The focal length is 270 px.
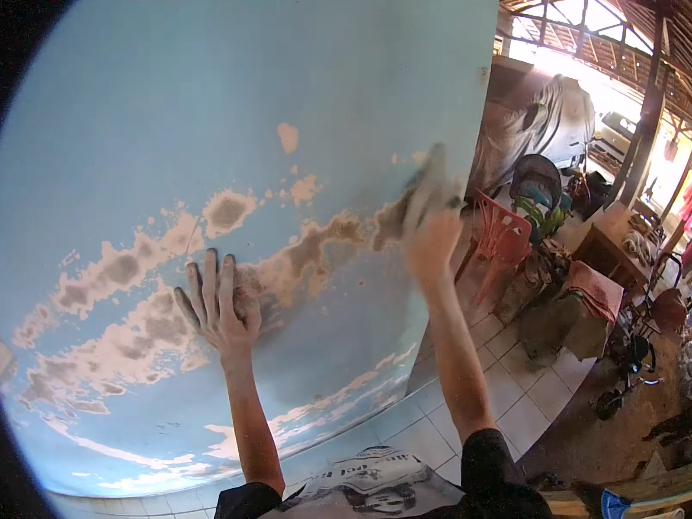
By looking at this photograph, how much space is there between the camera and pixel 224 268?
0.277 meters

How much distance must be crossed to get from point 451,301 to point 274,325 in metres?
0.260

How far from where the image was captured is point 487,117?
6.186ft

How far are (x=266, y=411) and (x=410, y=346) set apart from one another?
0.480m

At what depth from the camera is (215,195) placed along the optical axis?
0.231m

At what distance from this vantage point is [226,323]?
0.952ft

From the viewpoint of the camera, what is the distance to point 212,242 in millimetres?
262

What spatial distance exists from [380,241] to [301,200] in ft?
0.504

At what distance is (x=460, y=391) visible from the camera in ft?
1.035

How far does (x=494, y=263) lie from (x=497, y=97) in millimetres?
1588

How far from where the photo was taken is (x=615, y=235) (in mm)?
1325

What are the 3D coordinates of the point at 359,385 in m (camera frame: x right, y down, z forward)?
(0.034, 0.405, 0.789)

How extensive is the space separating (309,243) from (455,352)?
9.41 inches

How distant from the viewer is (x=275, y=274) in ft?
1.100

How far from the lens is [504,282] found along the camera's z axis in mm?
1521

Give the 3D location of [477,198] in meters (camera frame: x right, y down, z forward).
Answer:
(0.744, -0.357, 1.362)

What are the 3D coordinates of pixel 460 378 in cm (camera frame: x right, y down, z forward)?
(15.4, 16.5, 31.5)
